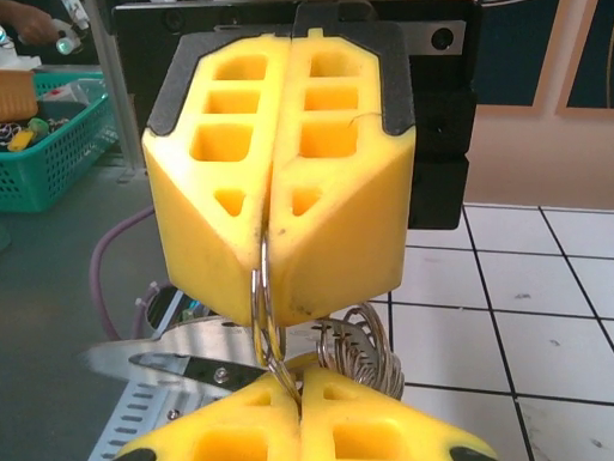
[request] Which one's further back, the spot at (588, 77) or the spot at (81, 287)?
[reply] Farther: the spot at (588, 77)
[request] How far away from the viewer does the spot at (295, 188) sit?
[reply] Around 7.7 centimeters.
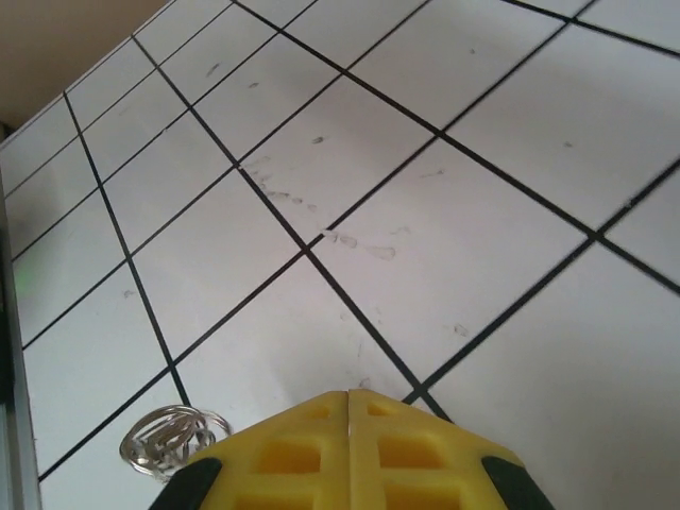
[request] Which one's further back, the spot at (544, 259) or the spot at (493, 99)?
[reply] Farther: the spot at (493, 99)
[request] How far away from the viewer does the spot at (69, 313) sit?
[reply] Around 29.0 centimeters.
